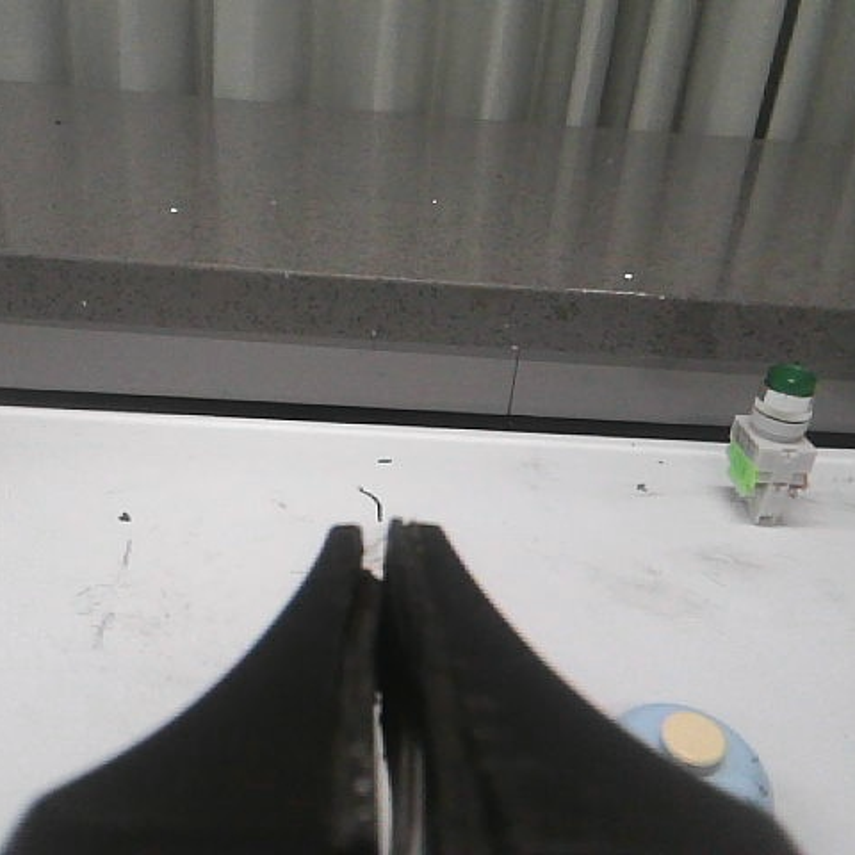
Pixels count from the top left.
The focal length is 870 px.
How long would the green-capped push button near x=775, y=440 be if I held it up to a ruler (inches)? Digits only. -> 3.3
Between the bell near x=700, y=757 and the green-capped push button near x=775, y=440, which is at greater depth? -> green-capped push button
